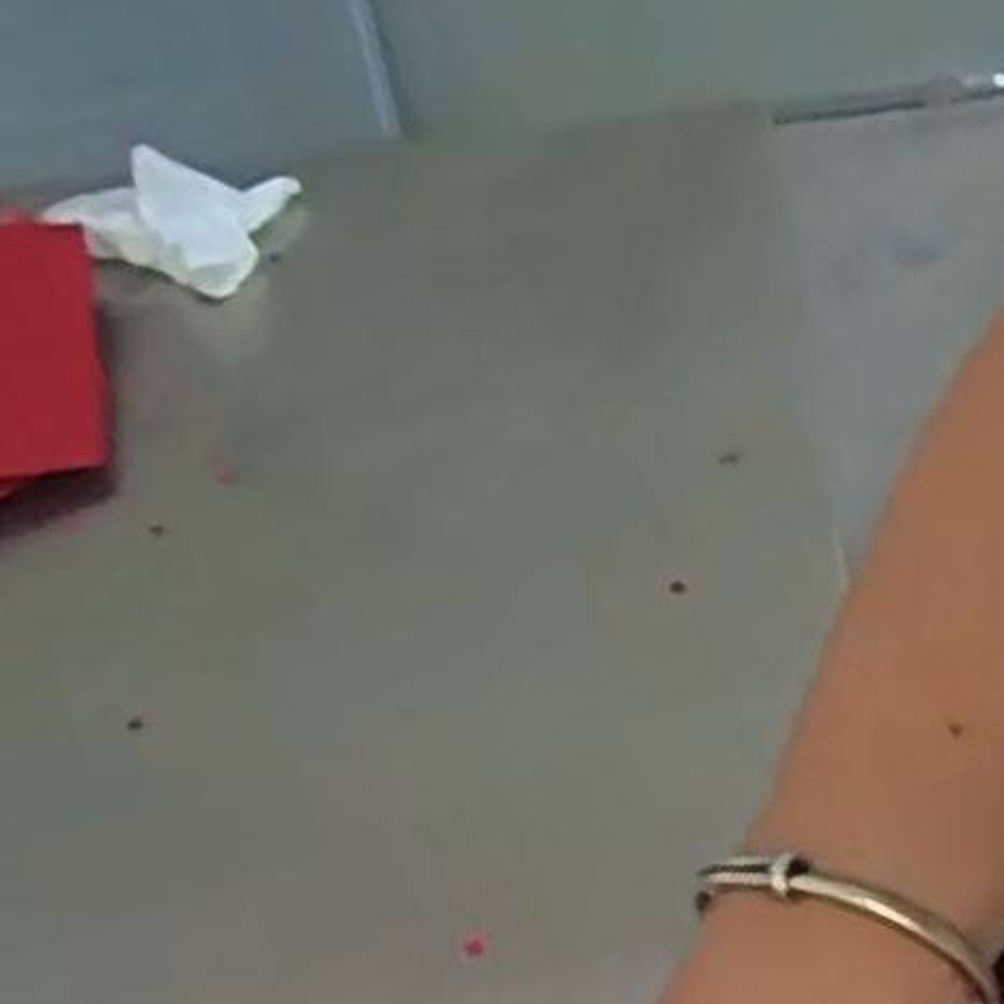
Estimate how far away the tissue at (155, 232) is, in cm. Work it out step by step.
Edges: (50, 205), (248, 277)
True size ≈ 9.3 cm
Size in pixels = √((248 - 50)² + (277 - 205)²) = 211 px
Focal length ≈ 1690 px
Depth = focal length × true size / size in pixels = 1690 × 9.3 / 211 = 74.5 cm
